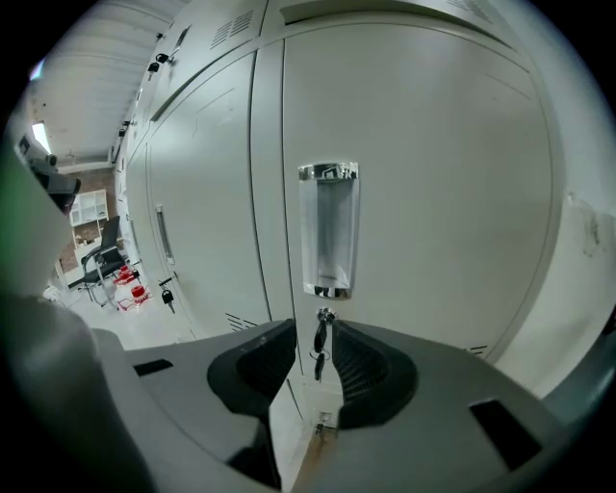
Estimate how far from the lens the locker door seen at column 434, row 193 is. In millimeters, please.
86
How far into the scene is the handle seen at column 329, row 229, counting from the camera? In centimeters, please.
12
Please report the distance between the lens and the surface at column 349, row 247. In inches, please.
5
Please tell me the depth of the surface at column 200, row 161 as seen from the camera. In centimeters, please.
13
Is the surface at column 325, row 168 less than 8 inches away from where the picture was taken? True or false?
True.
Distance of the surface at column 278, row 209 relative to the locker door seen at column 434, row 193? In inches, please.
5
